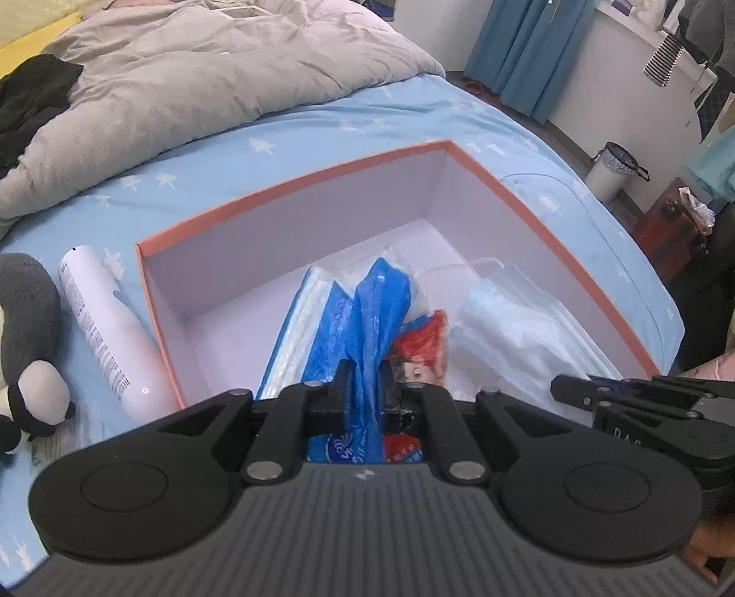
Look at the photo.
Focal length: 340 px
The white spray can at x=110, y=331 from the open box at x=294, y=184, distance? Tell me briefly.
Answer: About 200 millimetres apart.
The grey duvet at x=207, y=69 from the spot at pixel x=126, y=172, distance? Tell me briefly.
Answer: About 187 millimetres apart.
The spot at pixel x=401, y=64 from the spot at pixel x=279, y=307, distance? Tell me briefly.
Answer: About 592 millimetres apart.
